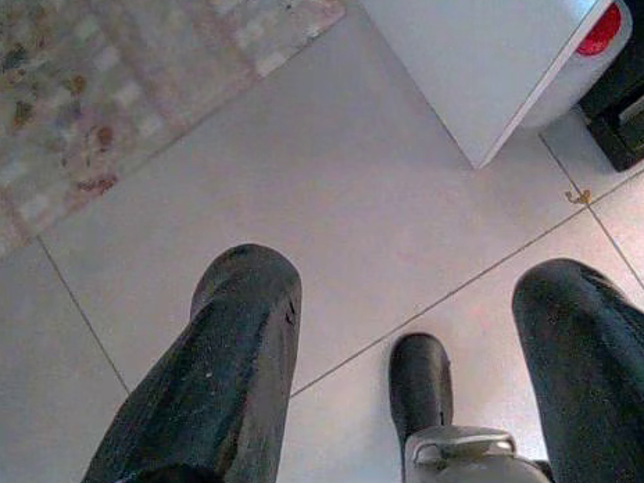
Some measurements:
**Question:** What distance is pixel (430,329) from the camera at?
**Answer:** around 65.1 centimeters

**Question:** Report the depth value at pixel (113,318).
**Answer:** around 71.1 centimeters

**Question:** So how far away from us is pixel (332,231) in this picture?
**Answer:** around 67.7 centimeters

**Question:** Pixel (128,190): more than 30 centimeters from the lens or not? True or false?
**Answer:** true

